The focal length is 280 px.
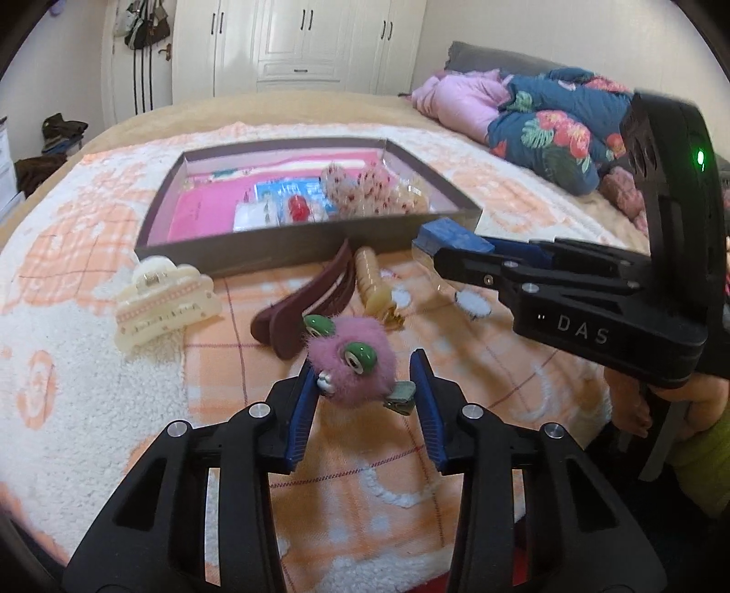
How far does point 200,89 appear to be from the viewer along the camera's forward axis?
1667mm

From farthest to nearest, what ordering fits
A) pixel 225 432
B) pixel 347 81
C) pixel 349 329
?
pixel 347 81 → pixel 349 329 → pixel 225 432

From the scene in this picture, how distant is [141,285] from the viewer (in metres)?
0.123

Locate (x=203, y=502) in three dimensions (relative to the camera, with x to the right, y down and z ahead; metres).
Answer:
(-0.044, 0.059, 0.051)

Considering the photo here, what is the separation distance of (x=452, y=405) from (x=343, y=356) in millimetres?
41

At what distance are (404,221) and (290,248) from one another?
9.2 centimetres

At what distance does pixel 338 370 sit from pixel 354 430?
48mm

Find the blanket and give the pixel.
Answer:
(91, 411)

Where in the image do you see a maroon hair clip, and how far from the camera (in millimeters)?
(310, 297), 153 millimeters

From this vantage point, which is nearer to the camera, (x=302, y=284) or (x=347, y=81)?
(x=302, y=284)

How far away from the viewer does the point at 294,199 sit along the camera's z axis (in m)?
0.239

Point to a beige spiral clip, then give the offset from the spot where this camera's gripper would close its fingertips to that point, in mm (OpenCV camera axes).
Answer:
[372,283], offset (6, -40, 55)

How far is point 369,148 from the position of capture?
385mm

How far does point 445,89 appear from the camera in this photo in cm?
78.8

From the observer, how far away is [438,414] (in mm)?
77

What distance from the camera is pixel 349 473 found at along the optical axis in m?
0.108

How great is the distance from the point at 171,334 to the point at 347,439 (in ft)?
0.393

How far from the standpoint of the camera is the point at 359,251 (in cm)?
21.2

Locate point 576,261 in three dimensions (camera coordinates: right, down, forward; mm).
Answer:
(124, -17, 130)

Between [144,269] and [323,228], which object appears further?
[323,228]
